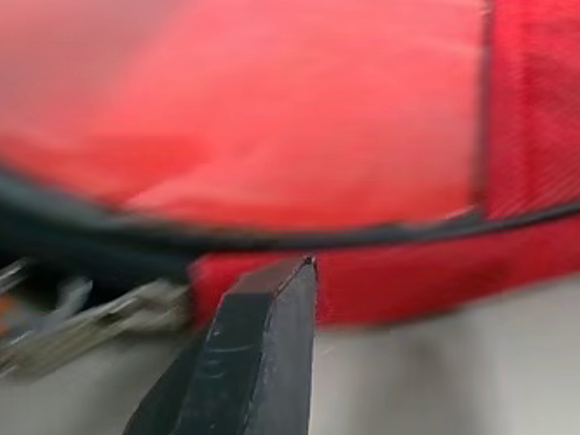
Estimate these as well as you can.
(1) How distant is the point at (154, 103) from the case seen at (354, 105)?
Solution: approximately 42 mm
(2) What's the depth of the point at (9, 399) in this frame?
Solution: approximately 126 mm
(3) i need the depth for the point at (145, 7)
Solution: approximately 168 mm
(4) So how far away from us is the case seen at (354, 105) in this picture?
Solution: approximately 149 mm
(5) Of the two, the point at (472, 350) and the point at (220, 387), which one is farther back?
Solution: the point at (472, 350)
